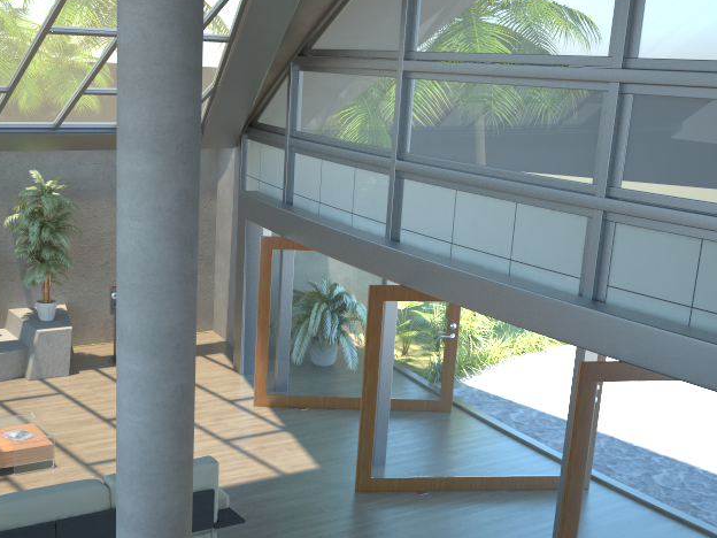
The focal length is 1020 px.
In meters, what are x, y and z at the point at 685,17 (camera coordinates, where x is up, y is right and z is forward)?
(1.61, 2.09, 6.91)

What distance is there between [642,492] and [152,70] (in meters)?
4.85

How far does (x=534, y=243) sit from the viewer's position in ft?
26.5

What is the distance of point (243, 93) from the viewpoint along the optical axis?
11.7m

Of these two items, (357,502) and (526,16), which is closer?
(526,16)

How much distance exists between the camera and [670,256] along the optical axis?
23.2 feet

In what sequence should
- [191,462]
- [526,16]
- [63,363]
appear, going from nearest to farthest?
1. [191,462]
2. [526,16]
3. [63,363]

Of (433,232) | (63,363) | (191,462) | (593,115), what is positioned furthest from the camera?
(63,363)

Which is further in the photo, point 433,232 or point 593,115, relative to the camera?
point 433,232

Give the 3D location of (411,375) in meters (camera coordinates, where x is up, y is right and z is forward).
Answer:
(-0.97, 0.48, 9.31)

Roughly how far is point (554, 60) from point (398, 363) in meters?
3.00

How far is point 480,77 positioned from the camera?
849cm

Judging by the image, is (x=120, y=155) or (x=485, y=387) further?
(x=485, y=387)

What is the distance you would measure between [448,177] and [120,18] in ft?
15.7

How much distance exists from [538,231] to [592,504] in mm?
2102

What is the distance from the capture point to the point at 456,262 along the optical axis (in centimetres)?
868

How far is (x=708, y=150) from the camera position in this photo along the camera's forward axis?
683 cm

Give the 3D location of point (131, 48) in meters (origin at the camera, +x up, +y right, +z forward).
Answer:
(0.95, -0.98, 4.38)

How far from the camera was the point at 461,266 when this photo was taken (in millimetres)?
8537

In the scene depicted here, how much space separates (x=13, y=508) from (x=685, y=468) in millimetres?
4722

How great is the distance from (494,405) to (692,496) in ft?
7.79

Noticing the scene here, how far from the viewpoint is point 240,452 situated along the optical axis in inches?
401

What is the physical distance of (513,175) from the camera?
823 cm
